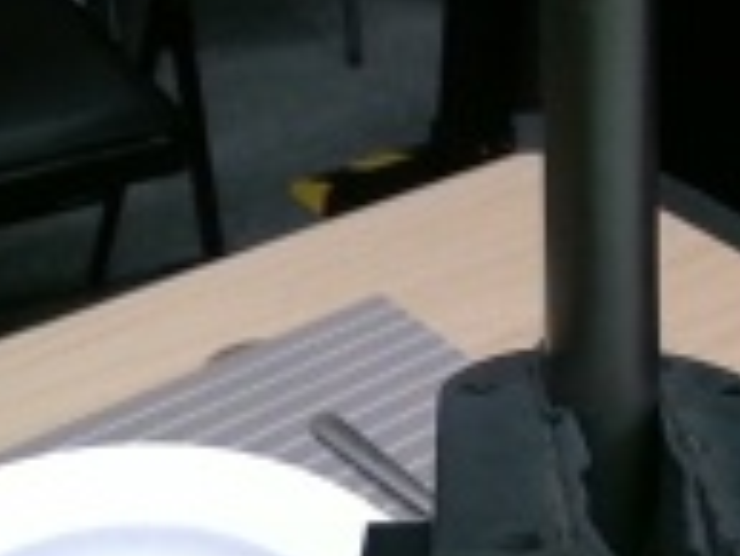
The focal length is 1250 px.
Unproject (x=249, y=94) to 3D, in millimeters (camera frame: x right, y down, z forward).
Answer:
(-194, -303, 2156)

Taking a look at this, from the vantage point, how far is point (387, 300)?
574mm

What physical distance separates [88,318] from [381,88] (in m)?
1.675

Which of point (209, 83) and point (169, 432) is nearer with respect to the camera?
point (169, 432)

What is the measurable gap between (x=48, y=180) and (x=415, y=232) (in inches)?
23.87

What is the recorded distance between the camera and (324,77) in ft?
7.308

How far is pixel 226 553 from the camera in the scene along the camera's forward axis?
0.407m

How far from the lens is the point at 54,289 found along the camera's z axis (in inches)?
66.62

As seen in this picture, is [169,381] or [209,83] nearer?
[169,381]

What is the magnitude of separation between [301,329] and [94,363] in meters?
0.088

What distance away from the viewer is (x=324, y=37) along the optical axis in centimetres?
237.1

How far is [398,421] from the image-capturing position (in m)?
0.500

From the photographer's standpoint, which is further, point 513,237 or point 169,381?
point 513,237

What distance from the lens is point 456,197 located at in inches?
25.82

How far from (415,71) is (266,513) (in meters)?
1.904

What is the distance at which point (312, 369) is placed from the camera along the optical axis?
527mm

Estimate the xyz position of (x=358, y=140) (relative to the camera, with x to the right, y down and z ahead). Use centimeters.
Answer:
(-1.2, -21.7, 203.7)

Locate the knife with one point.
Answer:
[599,60]
